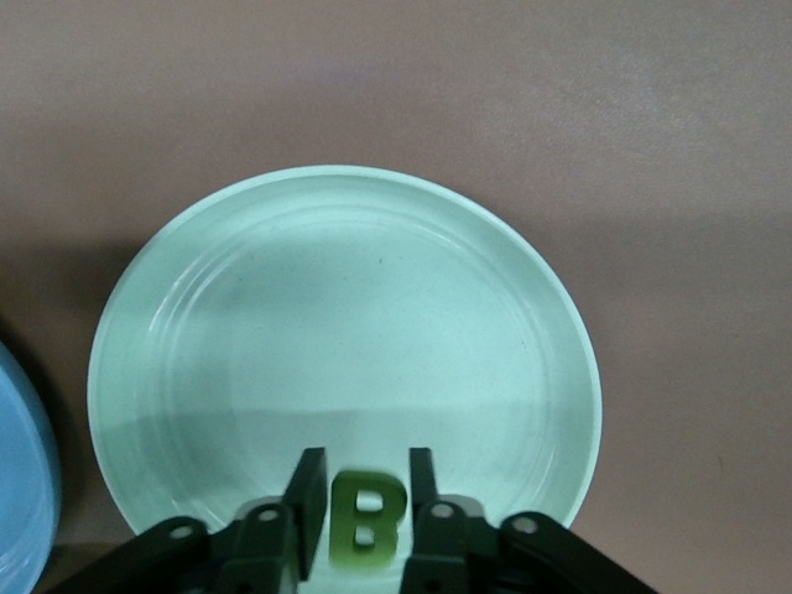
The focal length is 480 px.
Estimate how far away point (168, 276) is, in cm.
18.6
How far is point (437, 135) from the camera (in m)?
0.190
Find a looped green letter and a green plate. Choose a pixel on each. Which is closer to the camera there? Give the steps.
Looped green letter: at (353, 551), depth ~ 14.5 cm
Green plate: at (350, 309), depth ~ 19.9 cm
Compare the depths: 14.5 < 19.9
Answer: looped green letter
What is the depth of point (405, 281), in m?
0.195
